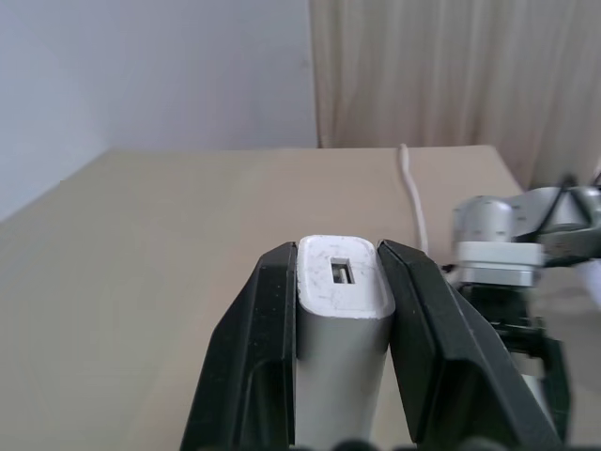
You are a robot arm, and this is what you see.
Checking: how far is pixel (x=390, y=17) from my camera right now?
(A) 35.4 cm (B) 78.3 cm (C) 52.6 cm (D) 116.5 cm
(D)
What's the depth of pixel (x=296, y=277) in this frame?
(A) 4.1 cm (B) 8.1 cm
(B)
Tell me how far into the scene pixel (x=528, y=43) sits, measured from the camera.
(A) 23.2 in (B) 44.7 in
(B)
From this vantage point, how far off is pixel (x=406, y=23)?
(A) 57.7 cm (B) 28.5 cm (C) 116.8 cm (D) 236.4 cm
(C)
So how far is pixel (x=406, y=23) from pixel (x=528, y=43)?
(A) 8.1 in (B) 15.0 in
(B)
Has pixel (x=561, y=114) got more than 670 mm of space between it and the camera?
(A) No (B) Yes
(B)
